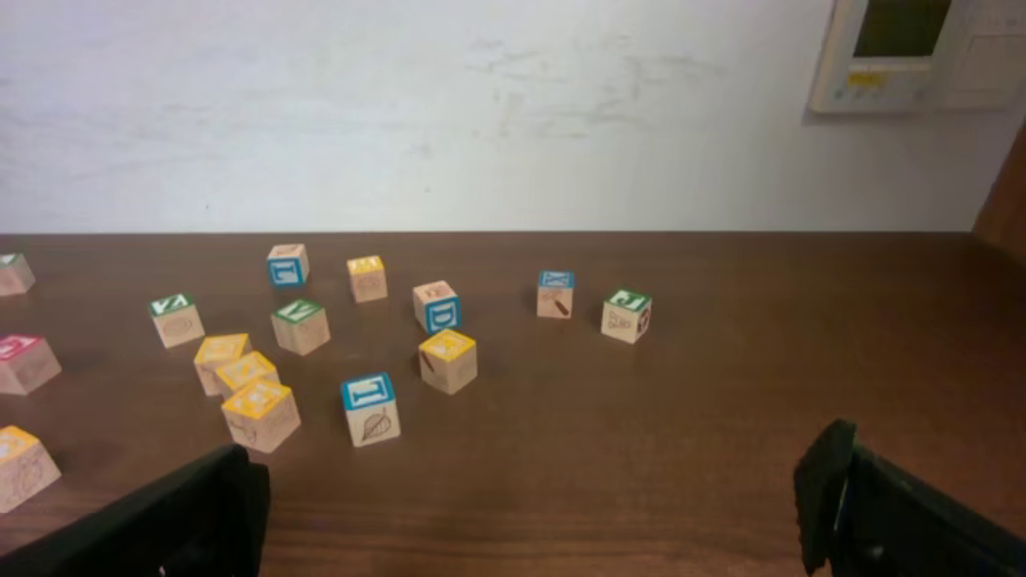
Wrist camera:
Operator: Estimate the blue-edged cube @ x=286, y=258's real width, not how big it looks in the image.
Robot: 4cm
